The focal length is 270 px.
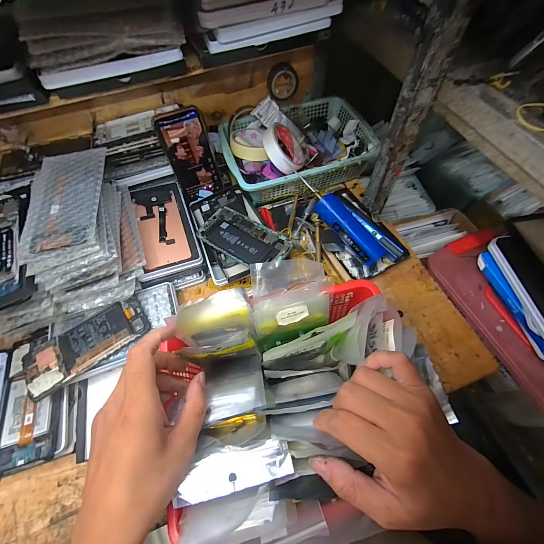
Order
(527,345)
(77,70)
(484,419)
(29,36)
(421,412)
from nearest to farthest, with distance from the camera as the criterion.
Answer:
(421,412), (29,36), (77,70), (527,345), (484,419)

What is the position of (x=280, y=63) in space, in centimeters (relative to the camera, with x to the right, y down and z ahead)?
(1.5, -36.6, 48.0)

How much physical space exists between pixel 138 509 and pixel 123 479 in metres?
0.023

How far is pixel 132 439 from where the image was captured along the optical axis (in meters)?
0.204

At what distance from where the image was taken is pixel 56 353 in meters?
0.368

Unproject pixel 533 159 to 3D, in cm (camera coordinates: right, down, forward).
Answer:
(24.4, -10.5, 25.5)

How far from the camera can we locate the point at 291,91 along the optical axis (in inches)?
19.95

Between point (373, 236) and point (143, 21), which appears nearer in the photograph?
point (143, 21)

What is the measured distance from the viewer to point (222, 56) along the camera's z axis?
37.9cm

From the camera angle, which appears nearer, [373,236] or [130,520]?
[130,520]

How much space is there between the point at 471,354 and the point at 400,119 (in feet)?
1.077

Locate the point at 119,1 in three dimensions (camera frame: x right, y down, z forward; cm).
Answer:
(-17.3, -30.7, 31.1)

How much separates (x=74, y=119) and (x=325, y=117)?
46.4 cm

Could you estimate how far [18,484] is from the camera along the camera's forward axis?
0.332 meters

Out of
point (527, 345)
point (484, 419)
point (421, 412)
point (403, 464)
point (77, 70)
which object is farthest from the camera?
point (484, 419)

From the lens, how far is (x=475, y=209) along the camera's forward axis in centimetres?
63.1

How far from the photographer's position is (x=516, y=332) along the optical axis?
41.3 centimetres

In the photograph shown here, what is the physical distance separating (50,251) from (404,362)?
40.4 cm

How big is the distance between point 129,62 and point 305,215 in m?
0.322

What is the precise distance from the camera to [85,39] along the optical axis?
1.045ft

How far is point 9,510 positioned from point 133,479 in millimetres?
274

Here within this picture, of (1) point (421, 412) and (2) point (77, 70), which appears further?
(2) point (77, 70)

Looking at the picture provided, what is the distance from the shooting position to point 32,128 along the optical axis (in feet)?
1.438
